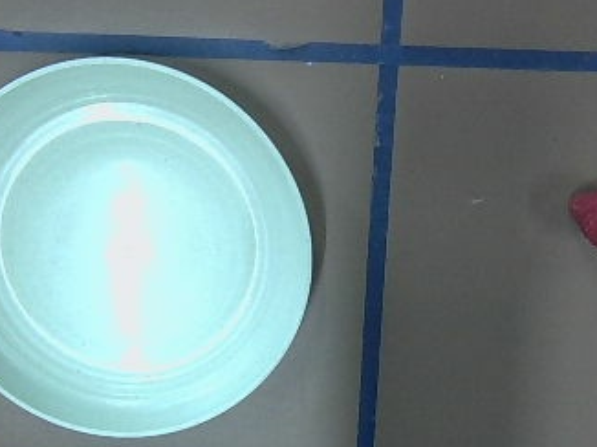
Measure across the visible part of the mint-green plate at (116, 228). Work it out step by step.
Actual size ~ 19.6 cm
Edges: (117, 59), (117, 435)
Size in pixels = 435 - 59 = 376 px
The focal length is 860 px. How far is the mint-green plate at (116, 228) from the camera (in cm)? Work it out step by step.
Depth = focal length * actual size / size in pixels = 860 * 19.6 / 376 = 44.8 cm
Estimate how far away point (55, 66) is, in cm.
41.0
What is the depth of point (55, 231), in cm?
45.0
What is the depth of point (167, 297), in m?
0.46
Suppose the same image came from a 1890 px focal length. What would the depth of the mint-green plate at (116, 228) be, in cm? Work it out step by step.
Depth = focal length * actual size / size in pixels = 1890 * 19.6 / 376 = 98.5 cm
